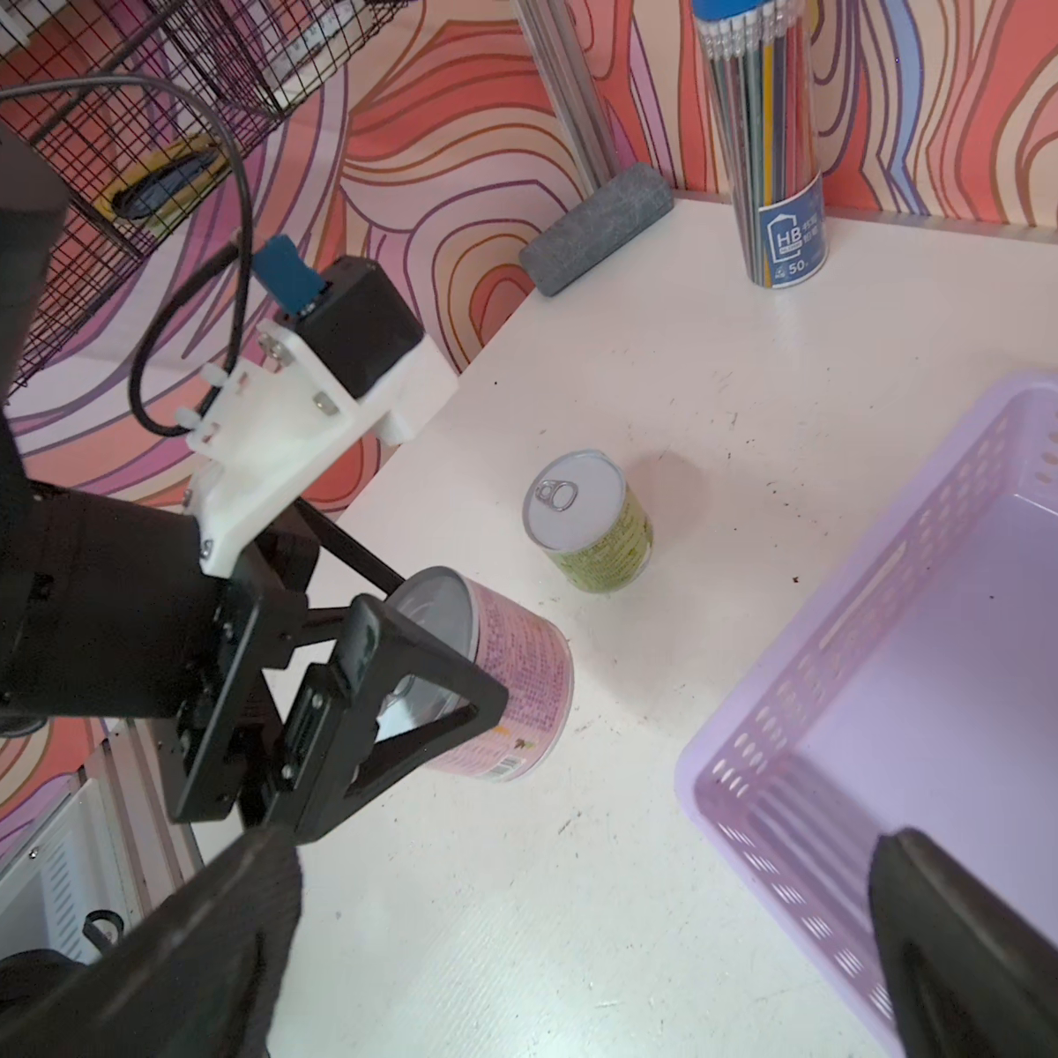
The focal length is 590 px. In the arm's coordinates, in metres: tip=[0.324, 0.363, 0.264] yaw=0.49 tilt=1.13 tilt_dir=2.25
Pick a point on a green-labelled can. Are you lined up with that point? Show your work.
Green-labelled can: at (584, 516)
Going straight down, the gripper lands at: (791, 948)
Gap right in the image ~ -0.085 m
Gap up in the image ~ 0.220 m
Image right, in the arm's axes = (cos(yaw), sin(yaw)) = (cos(0.49), sin(0.49)) = (0.882, 0.471)
Image up, in the arm's axes = (-sin(yaw), cos(yaw)) = (-0.471, 0.882)
Move = gap right * image right + gap up * image up = -0.085 * (0.882, 0.471) + 0.220 * (-0.471, 0.882) = (-0.179, 0.154) m
New position = tip + move = (0.324, 0.363) + (-0.179, 0.154) = (0.145, 0.517) m
Distance to move = sqrt((-0.179)**2 + 0.154**2) = 0.236 m
Lined up (within 0.02 m)? 0.236 >= 0.02, so no
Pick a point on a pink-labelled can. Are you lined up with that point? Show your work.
Pink-labelled can: at (519, 648)
Going straight down, the gripper lands at: (791, 948)
Gap right in the image ~ -0.074 m
Gap up in the image ~ 0.091 m
Image right, in the arm's axes = (cos(yaw), sin(yaw)) = (cos(0.49), sin(0.49)) = (0.882, 0.471)
Image up, in the arm's axes = (-sin(yaw), cos(yaw)) = (-0.471, 0.882)
Move = gap right * image right + gap up * image up = -0.074 * (0.882, 0.471) + 0.091 * (-0.471, 0.882) = (-0.108, 0.045) m
New position = tip + move = (0.324, 0.363) + (-0.108, 0.045) = (0.216, 0.408) m
Distance to move = sqrt((-0.108)**2 + 0.045**2) = 0.117 m
Lined up (within 0.02 m)? 0.117 >= 0.02, so no
